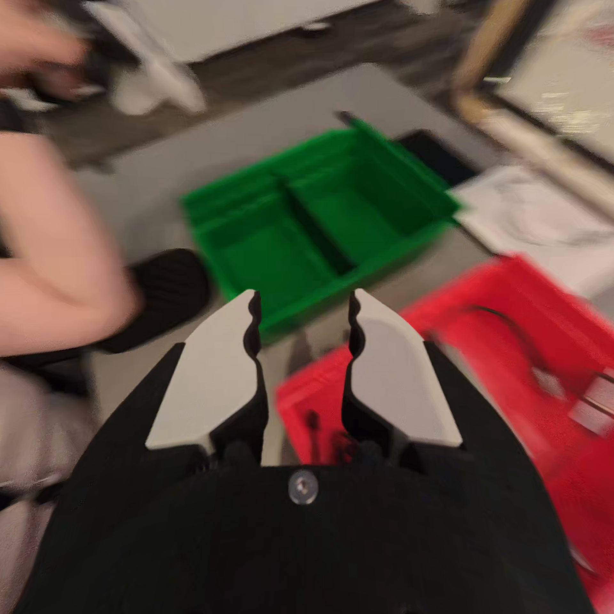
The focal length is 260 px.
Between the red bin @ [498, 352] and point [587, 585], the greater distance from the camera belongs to the red bin @ [498, 352].
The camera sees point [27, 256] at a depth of 25.4 centimeters.
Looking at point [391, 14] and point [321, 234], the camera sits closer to point [321, 234].
